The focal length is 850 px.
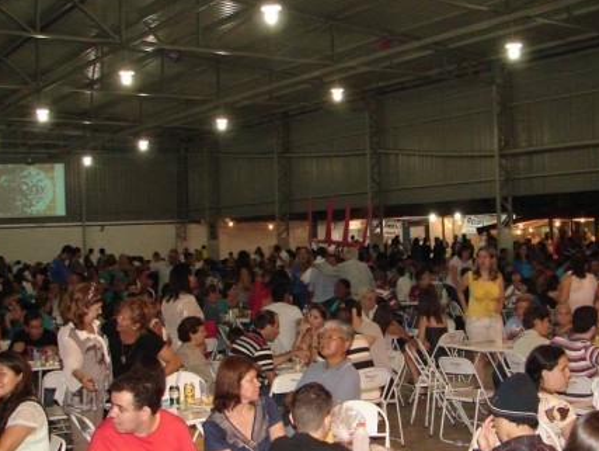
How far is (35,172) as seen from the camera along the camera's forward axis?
2575cm

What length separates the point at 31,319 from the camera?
8183mm

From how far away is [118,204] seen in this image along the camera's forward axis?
2717 cm

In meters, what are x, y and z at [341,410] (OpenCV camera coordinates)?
(0.21, 0.95, 4.30)

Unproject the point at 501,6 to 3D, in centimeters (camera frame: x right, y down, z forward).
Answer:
(309, -335, 1293)

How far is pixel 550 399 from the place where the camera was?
15.7 feet

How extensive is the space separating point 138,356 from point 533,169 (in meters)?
12.2

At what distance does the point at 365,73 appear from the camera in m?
18.1

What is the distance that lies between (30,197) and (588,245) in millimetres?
17105

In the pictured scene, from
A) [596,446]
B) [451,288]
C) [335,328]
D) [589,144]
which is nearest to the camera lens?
[596,446]

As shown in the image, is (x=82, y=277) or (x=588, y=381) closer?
(x=588, y=381)

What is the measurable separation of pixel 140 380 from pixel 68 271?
1222 cm

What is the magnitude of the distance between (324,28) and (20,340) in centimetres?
871

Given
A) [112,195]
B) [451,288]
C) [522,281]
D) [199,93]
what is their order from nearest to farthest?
[522,281] → [451,288] → [199,93] → [112,195]

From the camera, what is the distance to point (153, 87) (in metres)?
19.6

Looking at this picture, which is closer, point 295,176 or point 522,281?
point 522,281

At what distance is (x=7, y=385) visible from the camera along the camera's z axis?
4465 millimetres

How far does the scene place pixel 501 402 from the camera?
3.49 meters

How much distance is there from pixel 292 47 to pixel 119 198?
42.7ft

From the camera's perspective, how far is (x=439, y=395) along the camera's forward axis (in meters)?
7.69

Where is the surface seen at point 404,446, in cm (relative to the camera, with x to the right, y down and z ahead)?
(90, 189, 720)

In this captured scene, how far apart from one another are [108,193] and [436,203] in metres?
12.4

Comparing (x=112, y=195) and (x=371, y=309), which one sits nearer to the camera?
(x=371, y=309)
